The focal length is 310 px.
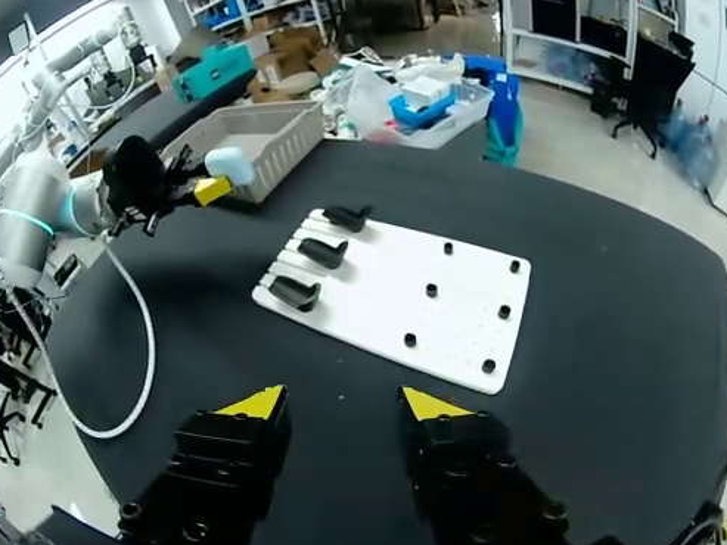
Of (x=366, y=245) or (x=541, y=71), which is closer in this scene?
(x=366, y=245)

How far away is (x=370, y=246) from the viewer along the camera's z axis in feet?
1.244

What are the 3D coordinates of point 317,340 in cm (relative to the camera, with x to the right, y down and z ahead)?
(-4.8, 7.4, 32.5)

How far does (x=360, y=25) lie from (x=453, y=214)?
155.33 inches

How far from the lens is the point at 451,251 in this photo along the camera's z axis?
0.346 metres

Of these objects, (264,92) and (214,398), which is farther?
(264,92)

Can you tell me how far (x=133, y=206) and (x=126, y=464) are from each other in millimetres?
331

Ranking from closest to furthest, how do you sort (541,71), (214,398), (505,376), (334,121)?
(505,376) → (214,398) → (334,121) → (541,71)

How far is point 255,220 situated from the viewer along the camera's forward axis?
466 mm

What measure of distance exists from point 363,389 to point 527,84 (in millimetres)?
3233

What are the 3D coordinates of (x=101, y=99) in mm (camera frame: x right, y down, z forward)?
(-1845, -1258, 1357)

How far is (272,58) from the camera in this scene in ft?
7.395

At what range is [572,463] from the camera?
19.9 cm

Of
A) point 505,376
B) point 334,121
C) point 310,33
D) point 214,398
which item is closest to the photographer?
point 505,376

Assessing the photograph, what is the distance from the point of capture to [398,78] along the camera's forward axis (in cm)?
105.0

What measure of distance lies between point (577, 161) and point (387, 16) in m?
4.141

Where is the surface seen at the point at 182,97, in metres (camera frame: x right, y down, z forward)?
(-0.848, -0.841, 1.125)

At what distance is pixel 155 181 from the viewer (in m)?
0.303

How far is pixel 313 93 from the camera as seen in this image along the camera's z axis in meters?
1.221

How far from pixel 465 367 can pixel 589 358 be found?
0.141m

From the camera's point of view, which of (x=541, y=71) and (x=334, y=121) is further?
(x=541, y=71)

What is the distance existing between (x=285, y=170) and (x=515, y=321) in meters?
0.440

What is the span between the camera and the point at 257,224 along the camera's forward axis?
0.457 m
